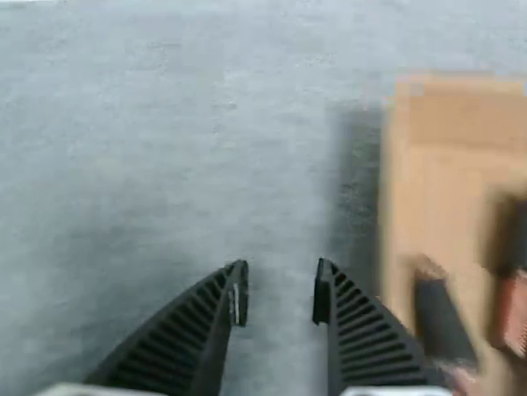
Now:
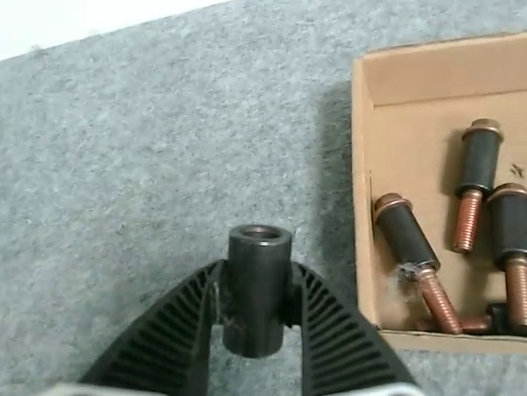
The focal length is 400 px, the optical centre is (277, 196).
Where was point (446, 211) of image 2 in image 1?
[486, 290]
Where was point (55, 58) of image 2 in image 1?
[29, 16]
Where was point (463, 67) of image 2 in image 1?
[523, 115]
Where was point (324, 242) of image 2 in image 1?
hidden
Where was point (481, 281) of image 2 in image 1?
[524, 390]
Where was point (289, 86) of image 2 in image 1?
[305, 98]
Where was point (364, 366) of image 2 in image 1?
on the gripper
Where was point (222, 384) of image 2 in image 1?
out of view
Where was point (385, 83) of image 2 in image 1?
[426, 117]
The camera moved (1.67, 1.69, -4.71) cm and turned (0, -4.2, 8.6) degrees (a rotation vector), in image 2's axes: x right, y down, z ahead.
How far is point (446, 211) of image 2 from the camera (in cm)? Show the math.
In image 1: (486, 290)
Lens distortion: small
With the camera's turn undone = (486, 290) rotated by (0, 4.2, -8.6) degrees = (537, 258)
Disparity in x = 537 − 446 = 91 px
Pixels from centre = 537 − 277 = 260 px
Depth = (focal length × move right − pixels from centre × move ahead) ÷ disparity = (400 × 1.67 − 260 × (-4.71)) ÷ 91 = (668 − (-1224.6)) ÷ 91 = 1892.6 ÷ 91 = 20.8 cm
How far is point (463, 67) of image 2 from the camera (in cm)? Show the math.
In image 1: (523, 115)
Lens distortion: small
With the camera's turn undone = (523, 115) rotated by (0, 4.2, -8.6) degrees = (549, 71)
Disparity in x = 549 − 463 = 86 px
Pixels from centre = 549 − 277 = 272 px
Depth = (focal length × move right − pixels from centre × move ahead) ÷ disparity = (400 × 1.67 − 272 × (-4.71)) ÷ 86 = (668 − (-1281.12)) ÷ 86 = 1949.12 ÷ 86 = 22.7 cm
